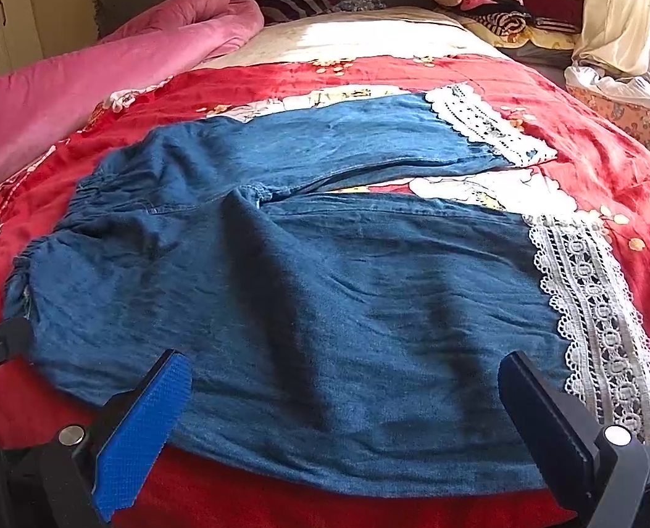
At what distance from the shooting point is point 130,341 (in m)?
0.215

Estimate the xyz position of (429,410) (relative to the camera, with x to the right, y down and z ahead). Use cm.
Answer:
(5.2, 7.4, 17.5)

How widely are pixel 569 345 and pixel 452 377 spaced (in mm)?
76

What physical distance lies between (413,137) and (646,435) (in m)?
0.347

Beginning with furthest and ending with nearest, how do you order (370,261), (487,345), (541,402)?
(370,261), (487,345), (541,402)

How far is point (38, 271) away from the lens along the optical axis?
242mm

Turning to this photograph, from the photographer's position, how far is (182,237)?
0.266 metres

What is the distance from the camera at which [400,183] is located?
1.019ft

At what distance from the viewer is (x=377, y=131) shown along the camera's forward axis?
394 millimetres

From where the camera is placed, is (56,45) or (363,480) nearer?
(363,480)

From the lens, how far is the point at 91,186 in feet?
1.211

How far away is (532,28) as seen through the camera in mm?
1253

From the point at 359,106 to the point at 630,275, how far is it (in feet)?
1.188

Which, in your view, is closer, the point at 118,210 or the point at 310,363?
the point at 310,363

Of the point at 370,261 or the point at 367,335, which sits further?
the point at 370,261

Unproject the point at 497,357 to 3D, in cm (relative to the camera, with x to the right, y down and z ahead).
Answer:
(9.0, 5.0, 18.1)

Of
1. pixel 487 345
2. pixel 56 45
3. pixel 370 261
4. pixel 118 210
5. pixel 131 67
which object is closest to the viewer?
pixel 487 345

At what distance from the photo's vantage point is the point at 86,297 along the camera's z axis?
240mm

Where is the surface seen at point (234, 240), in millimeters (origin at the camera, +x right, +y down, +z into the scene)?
(-62, -16, 256)

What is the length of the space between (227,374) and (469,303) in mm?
142

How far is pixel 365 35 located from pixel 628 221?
3.177ft

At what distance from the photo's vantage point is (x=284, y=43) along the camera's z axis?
98.5 centimetres

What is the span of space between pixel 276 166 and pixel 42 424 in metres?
0.299
